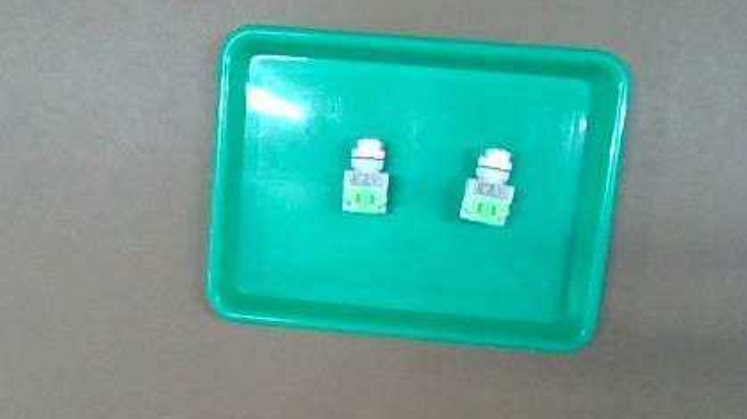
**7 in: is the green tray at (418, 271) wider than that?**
Yes

